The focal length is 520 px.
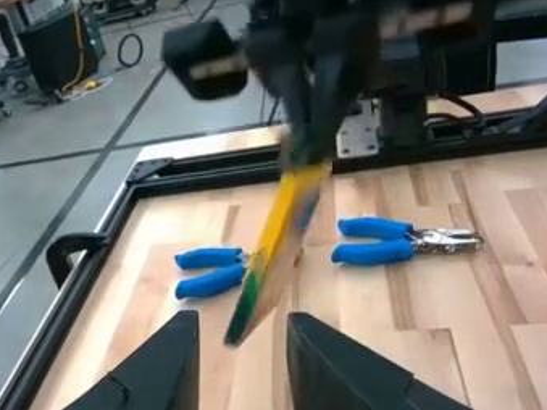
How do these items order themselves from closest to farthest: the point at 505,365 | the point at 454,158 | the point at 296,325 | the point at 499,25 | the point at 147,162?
the point at 296,325 → the point at 505,365 → the point at 454,158 → the point at 147,162 → the point at 499,25

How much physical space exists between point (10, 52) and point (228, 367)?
4.55 metres

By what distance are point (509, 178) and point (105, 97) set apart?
3.79 meters

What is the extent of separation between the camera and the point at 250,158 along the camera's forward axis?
746 millimetres

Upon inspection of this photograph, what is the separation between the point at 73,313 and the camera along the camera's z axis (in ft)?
1.74

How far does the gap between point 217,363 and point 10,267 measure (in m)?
2.11

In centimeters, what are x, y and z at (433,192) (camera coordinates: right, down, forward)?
(17.5, -1.2, 62.0)

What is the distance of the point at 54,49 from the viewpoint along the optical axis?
13.057 feet

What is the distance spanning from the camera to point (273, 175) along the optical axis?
2.303ft

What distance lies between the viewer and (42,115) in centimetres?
394.7

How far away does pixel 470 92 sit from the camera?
100.2 centimetres

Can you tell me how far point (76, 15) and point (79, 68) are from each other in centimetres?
41.2

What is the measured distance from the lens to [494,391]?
389 mm

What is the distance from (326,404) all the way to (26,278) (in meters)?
2.33

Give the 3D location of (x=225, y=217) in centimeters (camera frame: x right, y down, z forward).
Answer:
(-6.2, 1.6, 65.2)

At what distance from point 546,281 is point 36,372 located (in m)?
0.46

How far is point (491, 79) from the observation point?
1.00 metres

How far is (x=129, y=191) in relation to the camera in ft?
2.36

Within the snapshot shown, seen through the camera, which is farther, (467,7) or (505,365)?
(505,365)

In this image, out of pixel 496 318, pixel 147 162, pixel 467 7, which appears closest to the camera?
pixel 467 7

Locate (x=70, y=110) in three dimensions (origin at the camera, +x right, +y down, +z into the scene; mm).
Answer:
(-1580, -737, 3924)

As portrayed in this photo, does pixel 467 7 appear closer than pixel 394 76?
Yes

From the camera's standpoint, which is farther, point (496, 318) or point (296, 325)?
point (496, 318)
